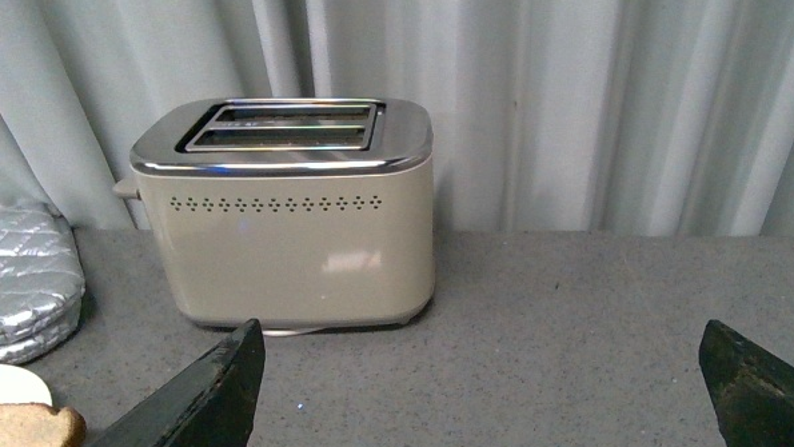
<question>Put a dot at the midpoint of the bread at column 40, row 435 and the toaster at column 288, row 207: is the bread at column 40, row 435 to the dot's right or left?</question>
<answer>Left.</answer>
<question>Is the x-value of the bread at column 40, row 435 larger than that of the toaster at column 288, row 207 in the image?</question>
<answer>No.</answer>
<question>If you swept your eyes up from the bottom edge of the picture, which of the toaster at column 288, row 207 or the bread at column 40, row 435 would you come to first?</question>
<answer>The bread.</answer>
